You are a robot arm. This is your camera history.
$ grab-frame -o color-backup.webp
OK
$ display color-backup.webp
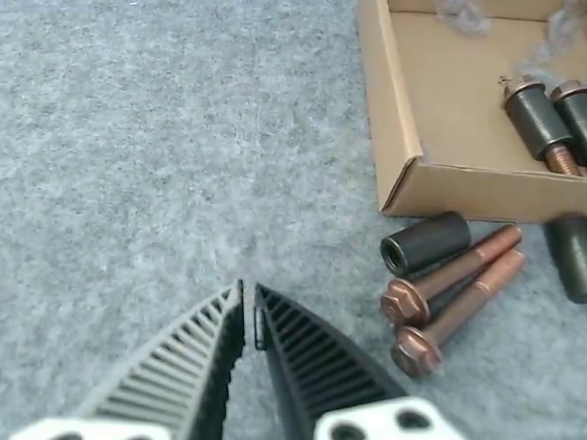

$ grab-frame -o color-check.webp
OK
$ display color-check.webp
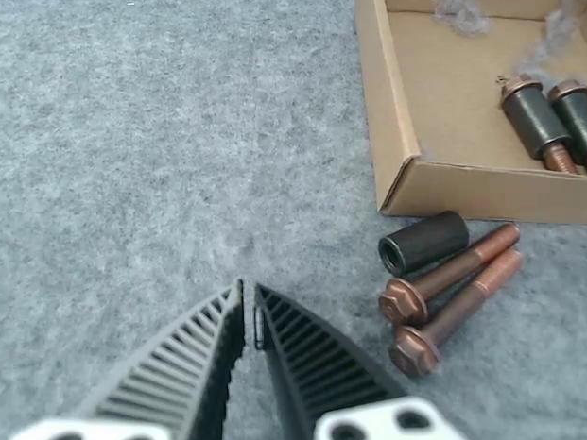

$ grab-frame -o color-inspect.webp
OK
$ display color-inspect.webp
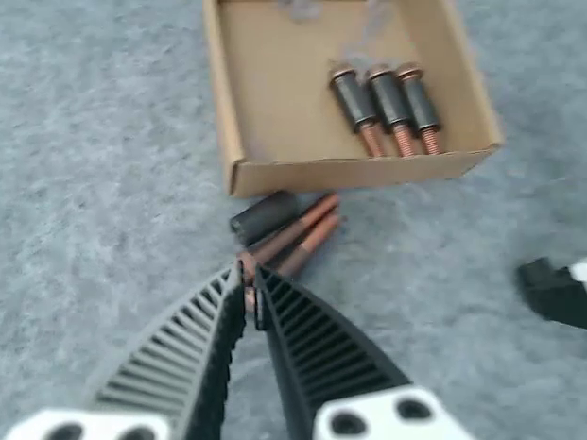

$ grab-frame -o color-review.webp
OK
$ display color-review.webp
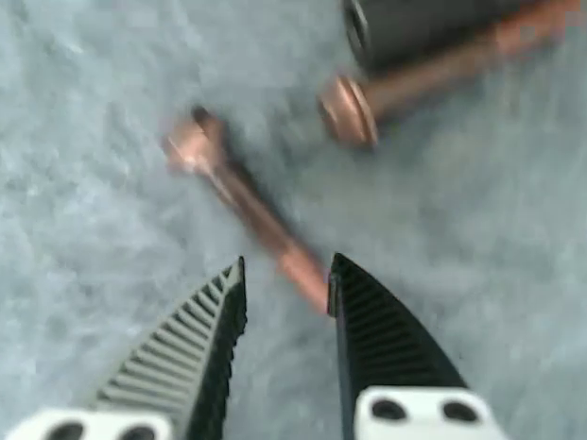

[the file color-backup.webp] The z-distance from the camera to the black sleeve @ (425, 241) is 18 centimetres.
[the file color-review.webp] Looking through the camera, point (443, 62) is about 14 centimetres away.
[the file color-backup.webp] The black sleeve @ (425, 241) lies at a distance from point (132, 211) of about 13 centimetres.
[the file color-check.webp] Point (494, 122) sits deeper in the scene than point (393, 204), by 5 centimetres.
